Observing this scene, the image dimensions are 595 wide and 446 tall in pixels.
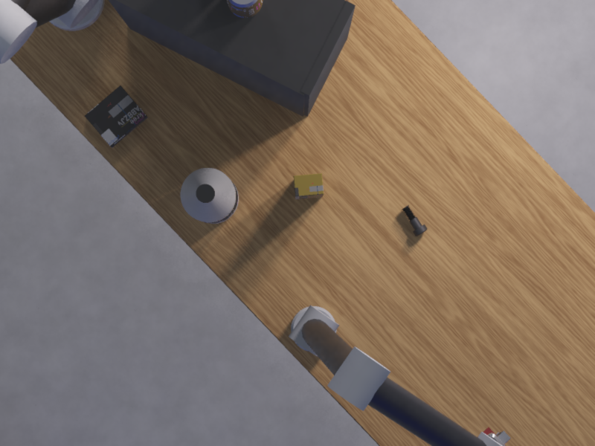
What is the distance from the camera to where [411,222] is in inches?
135.54

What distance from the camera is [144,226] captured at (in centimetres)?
440.9

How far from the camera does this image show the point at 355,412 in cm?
345.6

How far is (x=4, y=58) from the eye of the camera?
3064 millimetres

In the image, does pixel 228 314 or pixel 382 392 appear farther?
pixel 228 314

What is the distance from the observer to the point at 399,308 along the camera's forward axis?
345.9cm

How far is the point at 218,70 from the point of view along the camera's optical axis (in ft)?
11.080

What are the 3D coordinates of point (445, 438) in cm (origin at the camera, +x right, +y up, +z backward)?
(20.8, -30.3, -278.7)

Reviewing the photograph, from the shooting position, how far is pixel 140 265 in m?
4.408

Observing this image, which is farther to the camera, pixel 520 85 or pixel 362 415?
pixel 520 85

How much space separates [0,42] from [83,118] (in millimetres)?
445

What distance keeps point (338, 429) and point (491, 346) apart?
1.007 meters

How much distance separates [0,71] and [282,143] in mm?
1160

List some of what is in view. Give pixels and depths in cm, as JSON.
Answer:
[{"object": "bottle", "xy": [209, 195], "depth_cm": 315.0}]

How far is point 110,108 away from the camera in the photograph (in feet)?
11.271

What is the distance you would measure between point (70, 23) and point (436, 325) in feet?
2.677

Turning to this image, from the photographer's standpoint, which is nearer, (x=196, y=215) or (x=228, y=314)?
(x=196, y=215)

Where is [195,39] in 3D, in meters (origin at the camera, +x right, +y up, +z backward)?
(-0.153, 0.277, -2.994)
